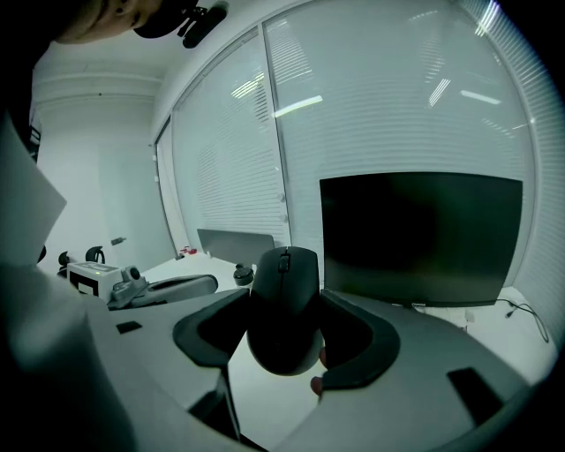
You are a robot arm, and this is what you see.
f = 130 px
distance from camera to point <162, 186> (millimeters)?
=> 1569 millimeters
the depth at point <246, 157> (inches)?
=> 25.5 inches
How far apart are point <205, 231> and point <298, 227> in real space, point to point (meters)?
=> 0.790 meters
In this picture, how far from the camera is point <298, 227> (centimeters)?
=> 60.6 centimeters
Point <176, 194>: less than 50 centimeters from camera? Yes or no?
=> No
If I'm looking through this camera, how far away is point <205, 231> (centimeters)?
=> 97.7 centimeters
